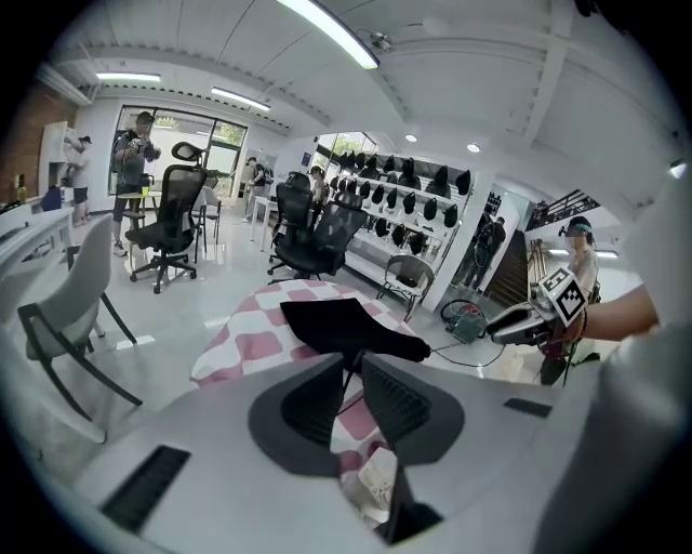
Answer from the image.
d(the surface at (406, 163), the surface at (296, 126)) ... 13 feet
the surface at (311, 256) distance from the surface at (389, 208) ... 4 feet
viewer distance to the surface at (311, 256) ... 5 feet
